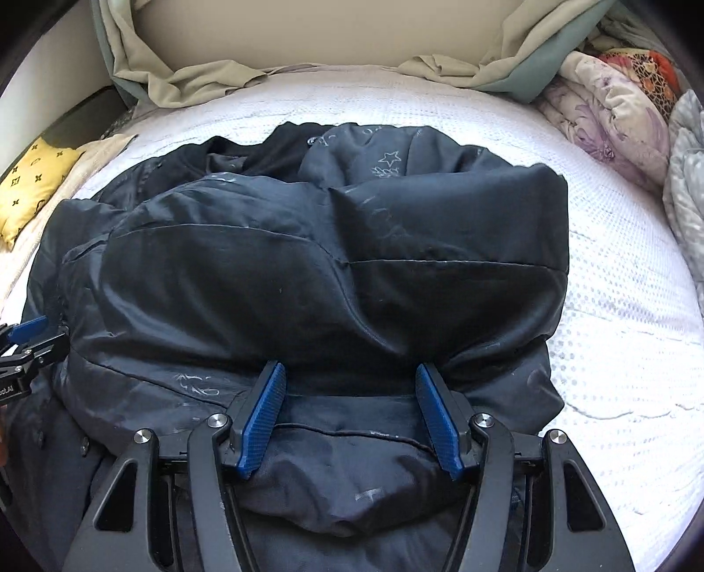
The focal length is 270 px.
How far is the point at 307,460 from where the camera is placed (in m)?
0.08

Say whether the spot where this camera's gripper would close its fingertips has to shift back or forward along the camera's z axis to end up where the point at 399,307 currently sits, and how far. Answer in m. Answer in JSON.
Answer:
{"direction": "back", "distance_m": 0.024}

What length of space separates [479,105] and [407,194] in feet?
1.39

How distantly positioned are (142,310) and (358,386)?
115mm

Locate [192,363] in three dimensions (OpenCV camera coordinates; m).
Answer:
(-0.073, 0.029, 0.110)

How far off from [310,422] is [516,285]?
101 mm

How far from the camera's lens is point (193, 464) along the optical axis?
52 mm

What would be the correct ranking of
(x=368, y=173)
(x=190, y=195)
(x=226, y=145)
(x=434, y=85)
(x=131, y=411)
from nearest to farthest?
(x=131, y=411) < (x=190, y=195) < (x=368, y=173) < (x=226, y=145) < (x=434, y=85)

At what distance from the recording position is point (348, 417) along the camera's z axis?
0.341ft

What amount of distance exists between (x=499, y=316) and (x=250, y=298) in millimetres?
105

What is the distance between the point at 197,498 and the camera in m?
0.04

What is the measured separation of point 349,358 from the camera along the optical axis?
11.0 centimetres

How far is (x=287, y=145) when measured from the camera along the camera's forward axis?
0.712 feet

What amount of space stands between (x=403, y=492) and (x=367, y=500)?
0.01 meters

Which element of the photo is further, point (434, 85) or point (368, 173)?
point (434, 85)

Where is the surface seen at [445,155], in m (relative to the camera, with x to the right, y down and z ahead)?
(0.066, -0.099, 0.157)

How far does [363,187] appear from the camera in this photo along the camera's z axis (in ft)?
0.38

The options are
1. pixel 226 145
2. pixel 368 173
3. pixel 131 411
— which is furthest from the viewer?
pixel 226 145

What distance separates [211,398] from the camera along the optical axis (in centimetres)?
10.2

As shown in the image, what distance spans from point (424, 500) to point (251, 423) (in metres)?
0.07

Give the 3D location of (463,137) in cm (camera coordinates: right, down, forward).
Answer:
(13.5, -19.3, 25.5)

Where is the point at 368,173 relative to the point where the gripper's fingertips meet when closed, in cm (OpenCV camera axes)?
(1.1, -11.6, 2.6)

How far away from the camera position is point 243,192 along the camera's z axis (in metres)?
0.12

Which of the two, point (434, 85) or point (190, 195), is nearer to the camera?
point (190, 195)

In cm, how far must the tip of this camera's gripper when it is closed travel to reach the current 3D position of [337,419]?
2.9

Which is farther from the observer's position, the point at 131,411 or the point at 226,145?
the point at 226,145

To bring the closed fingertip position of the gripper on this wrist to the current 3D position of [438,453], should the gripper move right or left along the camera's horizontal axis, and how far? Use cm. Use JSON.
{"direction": "right", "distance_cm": 2.8}
